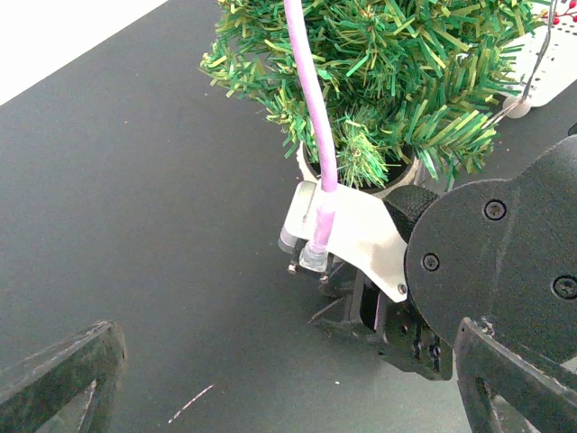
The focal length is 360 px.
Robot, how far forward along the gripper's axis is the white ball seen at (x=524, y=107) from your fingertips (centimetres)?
Still 33.9 cm.
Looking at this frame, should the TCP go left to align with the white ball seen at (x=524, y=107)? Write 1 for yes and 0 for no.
0
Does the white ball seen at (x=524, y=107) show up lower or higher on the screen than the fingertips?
In the frame, the white ball seen at (x=524, y=107) appears higher than the fingertips.
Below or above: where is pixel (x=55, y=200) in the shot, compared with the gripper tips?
In the shot, pixel (x=55, y=200) is above the gripper tips.
